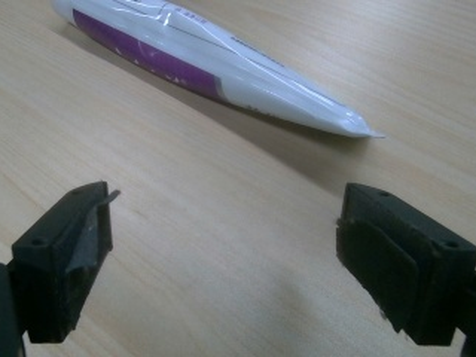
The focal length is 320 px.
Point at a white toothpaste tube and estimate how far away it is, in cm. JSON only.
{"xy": [149, 30], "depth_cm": 17.0}
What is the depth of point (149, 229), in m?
0.142
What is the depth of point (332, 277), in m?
0.131
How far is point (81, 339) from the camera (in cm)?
12.1
